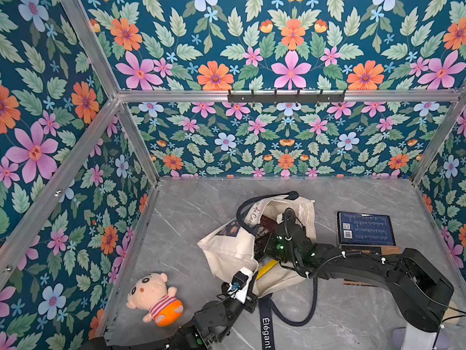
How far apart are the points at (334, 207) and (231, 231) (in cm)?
48.9
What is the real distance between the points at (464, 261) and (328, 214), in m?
0.509
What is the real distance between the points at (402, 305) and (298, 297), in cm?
44.5
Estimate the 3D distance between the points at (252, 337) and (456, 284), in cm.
74.0
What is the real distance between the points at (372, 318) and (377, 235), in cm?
29.9
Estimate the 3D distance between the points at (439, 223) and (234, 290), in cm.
88.9
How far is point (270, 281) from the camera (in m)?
0.891
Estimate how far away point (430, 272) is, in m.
0.515
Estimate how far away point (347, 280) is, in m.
0.606
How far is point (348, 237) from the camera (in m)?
1.011
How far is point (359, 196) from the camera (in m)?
1.168
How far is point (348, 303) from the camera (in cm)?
88.1
